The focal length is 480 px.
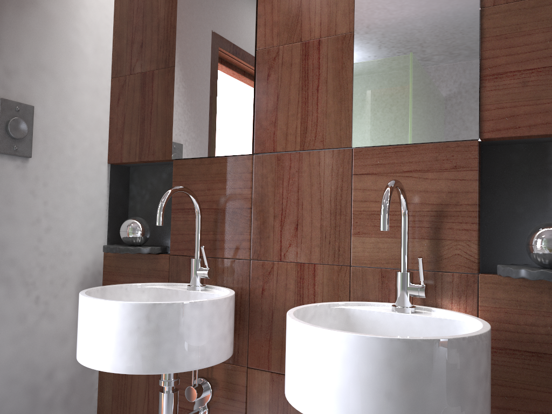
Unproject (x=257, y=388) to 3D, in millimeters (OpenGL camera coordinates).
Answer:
(-53, -529, -1393)

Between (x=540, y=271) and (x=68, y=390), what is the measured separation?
4.83 feet

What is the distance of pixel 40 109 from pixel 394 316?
124cm

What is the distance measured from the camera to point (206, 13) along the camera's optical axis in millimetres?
1557

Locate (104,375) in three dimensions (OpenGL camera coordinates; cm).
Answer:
(-61, -60, -170)

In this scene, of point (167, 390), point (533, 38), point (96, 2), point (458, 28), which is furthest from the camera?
point (96, 2)

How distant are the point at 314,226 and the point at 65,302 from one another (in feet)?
2.93

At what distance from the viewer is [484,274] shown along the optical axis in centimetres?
112

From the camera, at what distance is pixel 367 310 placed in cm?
116

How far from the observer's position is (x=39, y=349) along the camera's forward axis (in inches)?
59.7

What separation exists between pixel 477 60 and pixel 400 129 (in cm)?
24

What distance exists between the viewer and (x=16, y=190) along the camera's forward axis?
57.1 inches

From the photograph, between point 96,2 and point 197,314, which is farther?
point 96,2

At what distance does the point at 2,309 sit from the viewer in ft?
4.64

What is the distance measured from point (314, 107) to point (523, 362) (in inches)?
32.3

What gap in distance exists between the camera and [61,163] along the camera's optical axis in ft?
5.20

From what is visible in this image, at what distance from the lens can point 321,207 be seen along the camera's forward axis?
1.33 meters

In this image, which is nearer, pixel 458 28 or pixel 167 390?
pixel 458 28

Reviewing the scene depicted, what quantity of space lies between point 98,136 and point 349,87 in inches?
37.0

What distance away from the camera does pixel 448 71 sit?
3.85 ft

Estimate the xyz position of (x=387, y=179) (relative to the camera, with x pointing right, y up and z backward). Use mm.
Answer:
(288, 72, -1239)

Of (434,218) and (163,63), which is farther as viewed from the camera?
(163,63)

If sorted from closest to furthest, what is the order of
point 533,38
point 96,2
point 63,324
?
point 533,38 → point 63,324 → point 96,2
